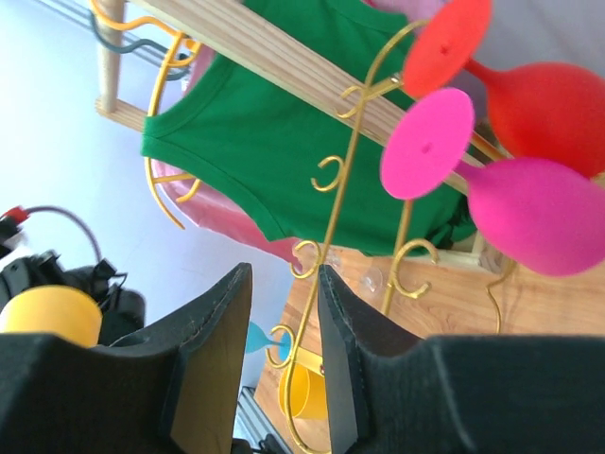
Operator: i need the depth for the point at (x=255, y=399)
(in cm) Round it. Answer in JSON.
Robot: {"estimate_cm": 97}
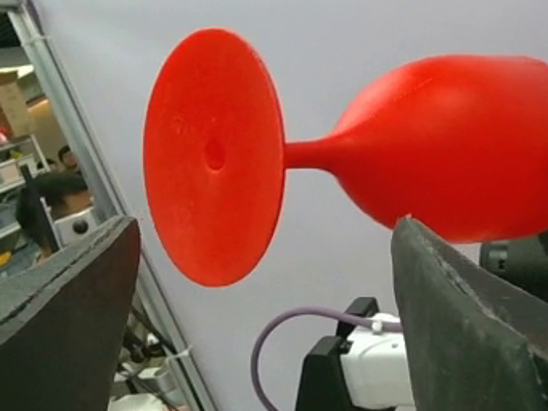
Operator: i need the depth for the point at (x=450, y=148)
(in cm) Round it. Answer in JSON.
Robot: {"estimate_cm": 23}
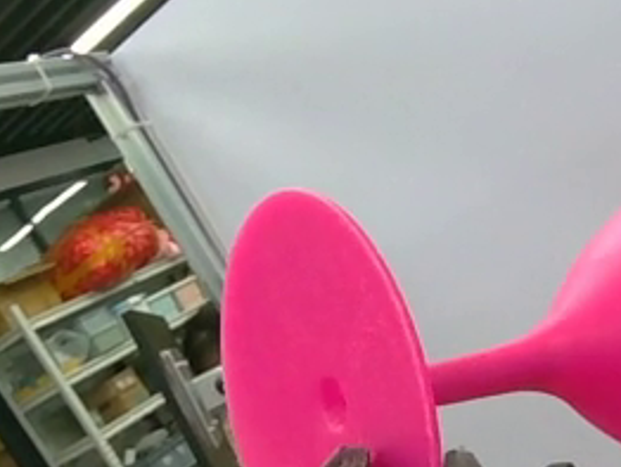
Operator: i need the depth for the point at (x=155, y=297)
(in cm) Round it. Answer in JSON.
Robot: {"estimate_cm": 458}
